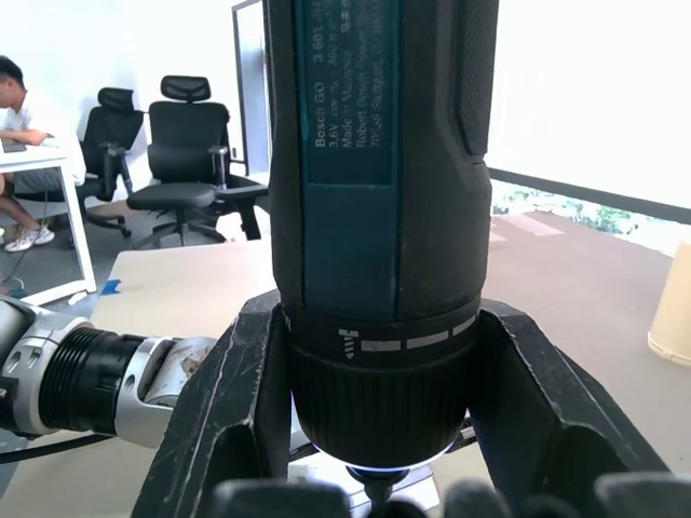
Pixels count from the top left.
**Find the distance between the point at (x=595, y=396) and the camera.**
The camera is 2.4 inches from the point at (x=595, y=396).

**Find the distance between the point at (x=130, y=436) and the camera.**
The camera is 8.8 inches from the point at (x=130, y=436).

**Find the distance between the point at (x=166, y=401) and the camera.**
The camera is 8.8 inches from the point at (x=166, y=401).

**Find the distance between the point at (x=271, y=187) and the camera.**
The camera is 2.7 inches from the point at (x=271, y=187).

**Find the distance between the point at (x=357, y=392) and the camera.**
The camera is 2.8 inches from the point at (x=357, y=392).

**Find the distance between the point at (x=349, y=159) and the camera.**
The camera is 2.4 inches from the point at (x=349, y=159).

